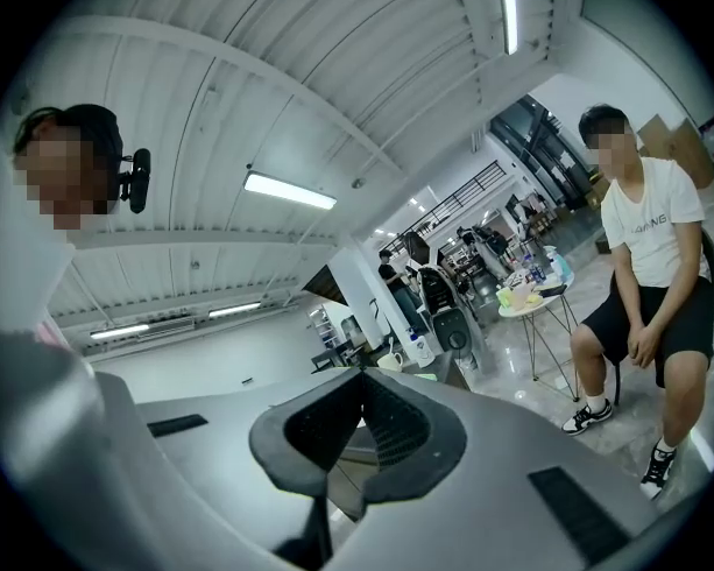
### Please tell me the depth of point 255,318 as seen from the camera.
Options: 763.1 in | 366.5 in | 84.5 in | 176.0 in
176.0 in

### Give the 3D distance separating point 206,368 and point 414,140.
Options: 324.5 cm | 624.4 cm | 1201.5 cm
624.4 cm

